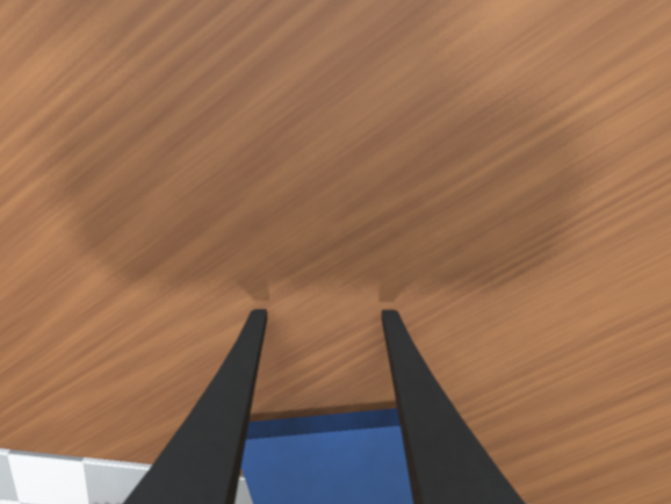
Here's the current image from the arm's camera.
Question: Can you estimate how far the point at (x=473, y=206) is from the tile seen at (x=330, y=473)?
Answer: 115 mm

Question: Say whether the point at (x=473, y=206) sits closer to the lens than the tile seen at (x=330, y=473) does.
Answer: yes

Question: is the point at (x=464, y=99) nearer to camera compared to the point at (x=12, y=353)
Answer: yes

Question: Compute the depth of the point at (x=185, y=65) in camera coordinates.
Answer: 120 mm

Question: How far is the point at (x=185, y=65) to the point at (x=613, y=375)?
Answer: 178 mm

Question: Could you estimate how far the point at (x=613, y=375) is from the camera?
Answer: 168 mm

